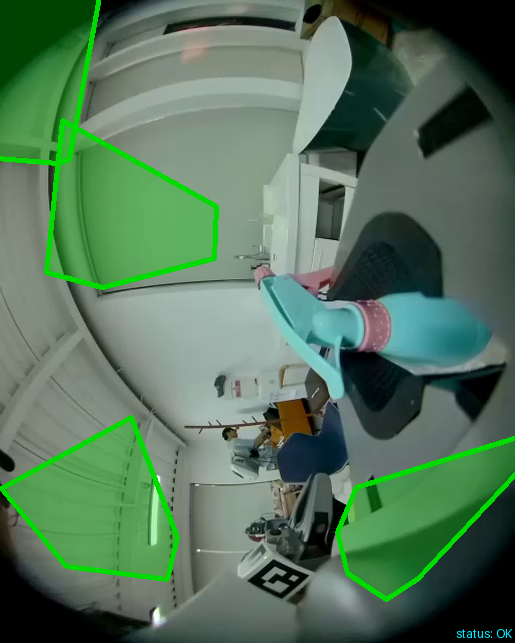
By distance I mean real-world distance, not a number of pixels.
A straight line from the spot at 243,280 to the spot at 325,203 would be 90 cm long.
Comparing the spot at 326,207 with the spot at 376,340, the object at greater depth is the spot at 326,207.
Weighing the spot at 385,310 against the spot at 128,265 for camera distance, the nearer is the spot at 385,310.
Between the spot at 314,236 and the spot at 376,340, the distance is 72 cm.
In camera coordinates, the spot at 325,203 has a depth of 84 cm.
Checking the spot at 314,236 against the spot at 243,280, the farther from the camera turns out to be the spot at 243,280.
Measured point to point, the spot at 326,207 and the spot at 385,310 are 117 cm apart.
